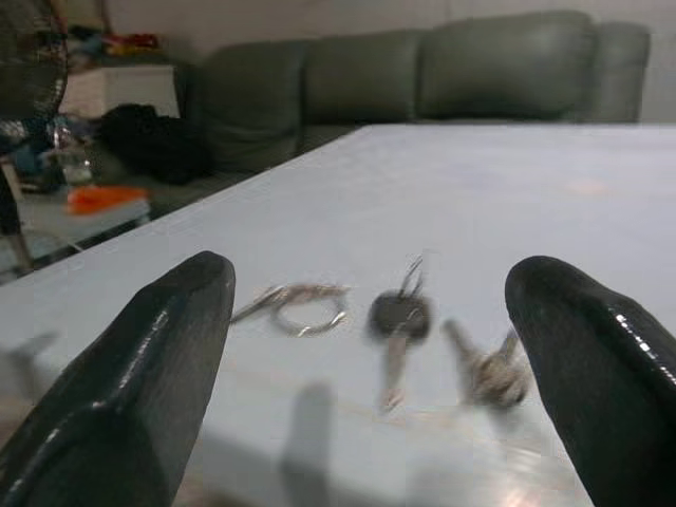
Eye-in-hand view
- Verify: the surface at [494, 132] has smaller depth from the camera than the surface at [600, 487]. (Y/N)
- N.
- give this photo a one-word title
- keys
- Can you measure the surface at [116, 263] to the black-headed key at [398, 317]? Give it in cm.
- 21.7 centimetres.
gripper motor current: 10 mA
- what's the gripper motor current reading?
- 10 mA
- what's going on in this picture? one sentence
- a gripper with two dark fingers is held over a white table with a black-headed key and some small metal items on it, with a greenish-grey couch behind.
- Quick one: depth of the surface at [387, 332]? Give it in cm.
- 21.3 centimetres.
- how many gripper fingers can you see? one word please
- two
